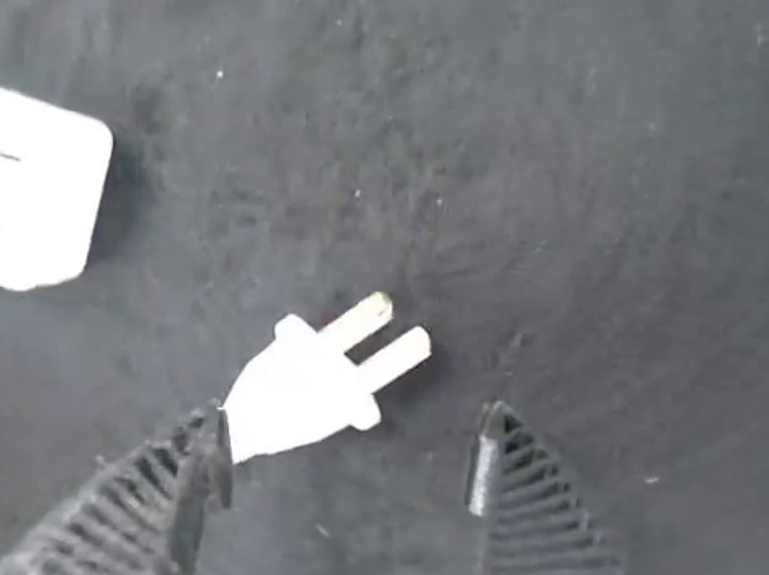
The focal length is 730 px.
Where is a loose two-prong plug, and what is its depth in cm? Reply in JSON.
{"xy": [318, 379], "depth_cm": 13.0}
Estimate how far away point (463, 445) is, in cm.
13.8
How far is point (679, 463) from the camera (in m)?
0.133
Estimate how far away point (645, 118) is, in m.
0.125
